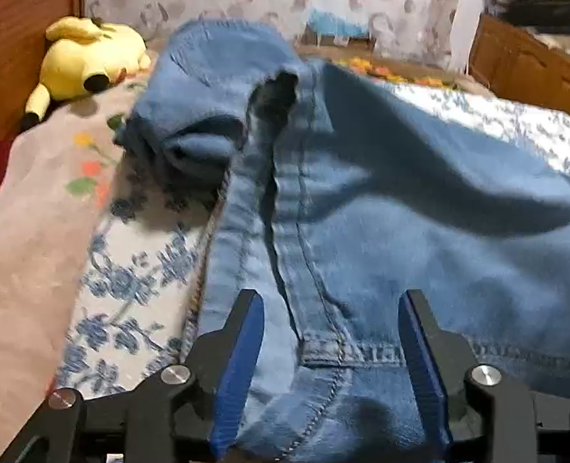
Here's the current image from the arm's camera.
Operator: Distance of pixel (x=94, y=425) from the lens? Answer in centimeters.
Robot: 6.9
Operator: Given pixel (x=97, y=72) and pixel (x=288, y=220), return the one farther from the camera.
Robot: pixel (x=97, y=72)
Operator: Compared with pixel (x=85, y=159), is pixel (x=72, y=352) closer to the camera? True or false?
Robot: True
